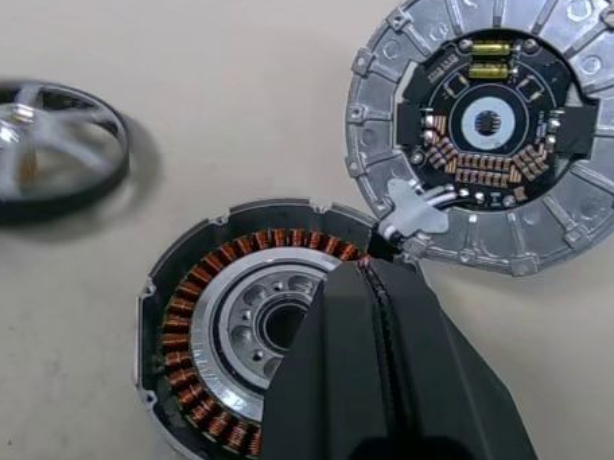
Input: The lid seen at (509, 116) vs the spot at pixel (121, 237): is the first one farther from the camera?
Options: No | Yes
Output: No
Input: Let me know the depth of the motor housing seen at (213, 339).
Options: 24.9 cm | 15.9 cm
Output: 15.9 cm
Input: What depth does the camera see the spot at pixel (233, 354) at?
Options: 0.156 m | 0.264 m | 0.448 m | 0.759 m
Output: 0.156 m
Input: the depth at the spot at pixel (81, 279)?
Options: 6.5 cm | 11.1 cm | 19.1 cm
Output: 19.1 cm
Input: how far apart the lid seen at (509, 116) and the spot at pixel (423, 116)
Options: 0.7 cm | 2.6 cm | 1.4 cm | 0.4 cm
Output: 2.6 cm
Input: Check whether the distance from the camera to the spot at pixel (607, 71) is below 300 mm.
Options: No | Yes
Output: Yes
